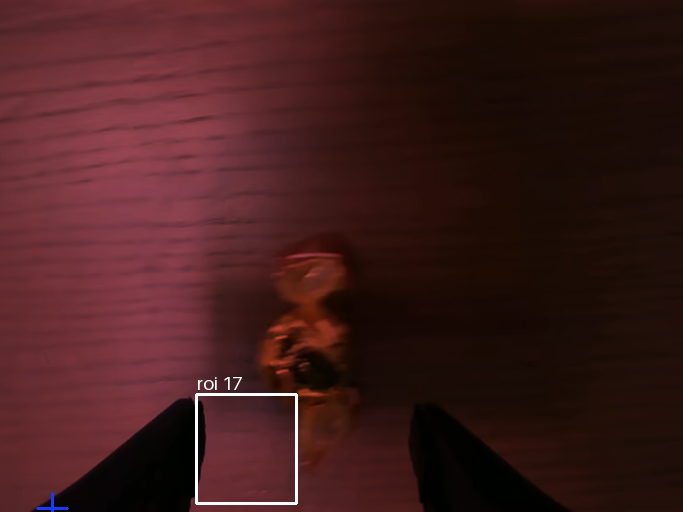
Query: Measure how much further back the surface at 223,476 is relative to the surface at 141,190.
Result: 0.021 m.
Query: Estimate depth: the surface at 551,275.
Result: Roughly 0.120 m.
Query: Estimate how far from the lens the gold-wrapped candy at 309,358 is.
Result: Maybe 0.103 m.
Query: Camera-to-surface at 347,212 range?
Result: Around 0.112 m.
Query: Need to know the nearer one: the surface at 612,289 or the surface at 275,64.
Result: The surface at 275,64.
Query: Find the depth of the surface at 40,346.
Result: Around 0.114 m.
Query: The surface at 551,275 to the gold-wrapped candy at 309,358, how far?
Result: About 0.065 m apart.
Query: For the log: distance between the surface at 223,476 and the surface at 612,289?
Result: I get 0.115 m.
